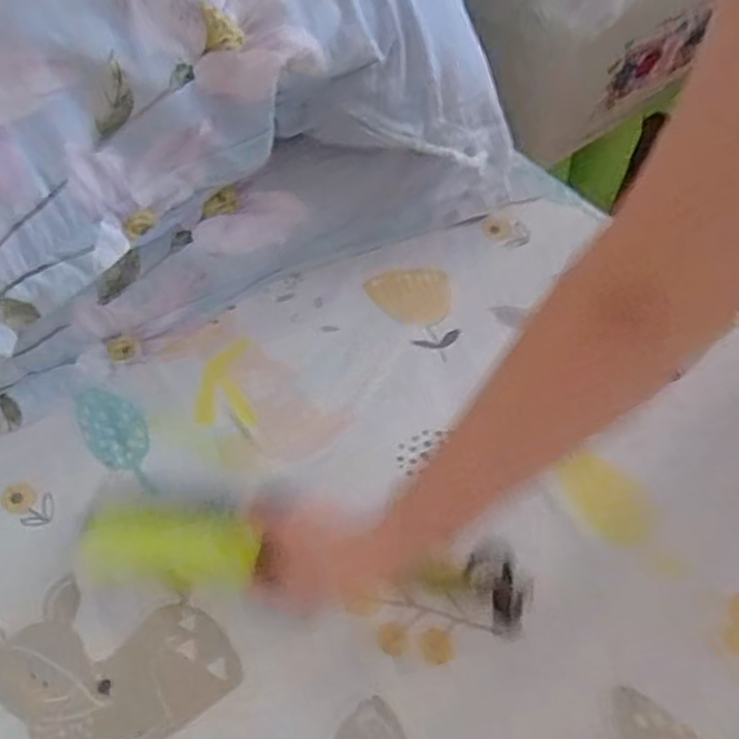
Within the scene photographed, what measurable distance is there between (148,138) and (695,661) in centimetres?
57.6

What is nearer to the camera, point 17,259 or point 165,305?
point 17,259

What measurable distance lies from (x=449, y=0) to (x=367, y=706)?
62.1cm

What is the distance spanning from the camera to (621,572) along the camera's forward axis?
59.3cm

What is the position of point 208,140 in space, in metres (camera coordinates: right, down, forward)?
(-0.135, -0.189, 0.583)

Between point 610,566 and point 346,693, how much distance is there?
0.231 metres

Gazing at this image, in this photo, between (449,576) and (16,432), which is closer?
(449,576)

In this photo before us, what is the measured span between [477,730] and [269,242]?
0.473 m

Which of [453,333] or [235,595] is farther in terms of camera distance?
[453,333]

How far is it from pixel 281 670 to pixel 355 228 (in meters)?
0.457

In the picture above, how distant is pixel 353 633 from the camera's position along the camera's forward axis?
1.830 feet

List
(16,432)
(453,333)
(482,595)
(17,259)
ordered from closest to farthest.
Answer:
(17,259)
(482,595)
(16,432)
(453,333)

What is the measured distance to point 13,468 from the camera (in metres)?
0.618

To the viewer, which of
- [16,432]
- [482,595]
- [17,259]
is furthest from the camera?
[16,432]

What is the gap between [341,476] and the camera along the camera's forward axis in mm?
638

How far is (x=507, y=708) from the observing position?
53.6cm

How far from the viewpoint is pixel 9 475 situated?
0.614 m

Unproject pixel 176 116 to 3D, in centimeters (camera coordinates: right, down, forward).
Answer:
(-15.8, -20.4, 56.6)

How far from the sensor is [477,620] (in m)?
0.567

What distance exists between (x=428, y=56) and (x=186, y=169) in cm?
25.3

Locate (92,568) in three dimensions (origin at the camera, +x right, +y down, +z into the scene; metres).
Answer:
(-0.230, 0.165, 0.569)

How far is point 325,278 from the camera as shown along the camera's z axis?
30.31 inches

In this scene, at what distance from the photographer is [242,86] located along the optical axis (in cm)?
57.9
